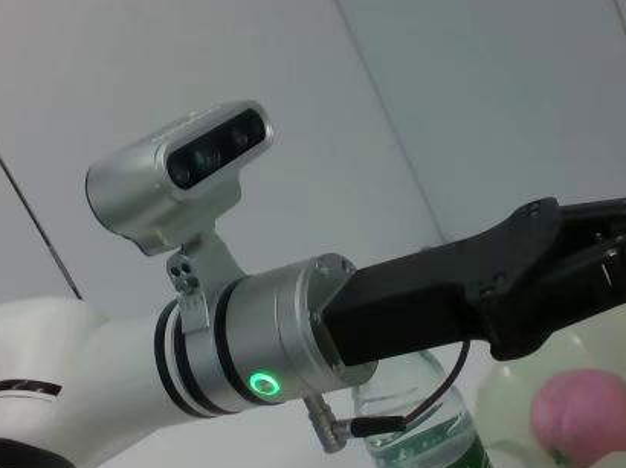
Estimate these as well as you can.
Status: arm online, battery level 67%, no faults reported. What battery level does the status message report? The reported battery level is 67%.
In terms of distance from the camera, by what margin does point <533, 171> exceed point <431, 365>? The gap is 31.3 cm.
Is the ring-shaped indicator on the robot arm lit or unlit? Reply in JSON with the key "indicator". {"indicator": "lit"}
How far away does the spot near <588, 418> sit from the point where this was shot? That's 54.6 cm.
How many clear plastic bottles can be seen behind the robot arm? Just one bottle.
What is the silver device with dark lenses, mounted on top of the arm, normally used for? It is a camera, used for capturing images of what is in front of it.
